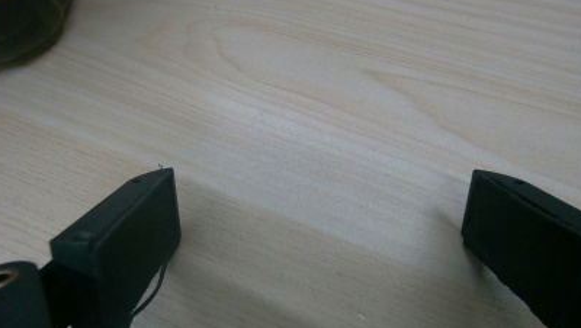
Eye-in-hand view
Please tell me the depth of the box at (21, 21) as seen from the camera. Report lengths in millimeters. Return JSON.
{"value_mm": 128}
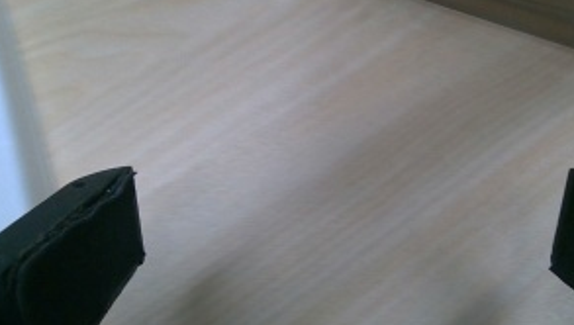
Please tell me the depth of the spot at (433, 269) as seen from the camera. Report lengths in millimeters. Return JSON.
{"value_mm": 114}
